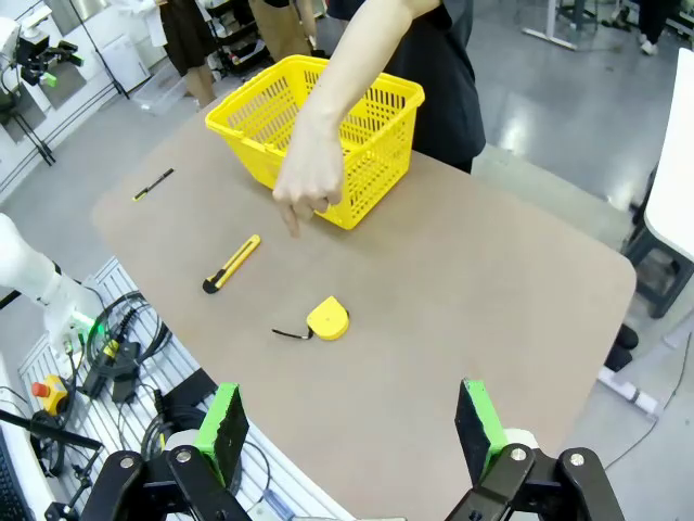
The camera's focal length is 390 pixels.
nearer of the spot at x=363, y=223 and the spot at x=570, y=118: spot at x=363, y=223
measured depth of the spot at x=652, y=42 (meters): 2.29
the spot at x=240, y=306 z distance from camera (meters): 0.67
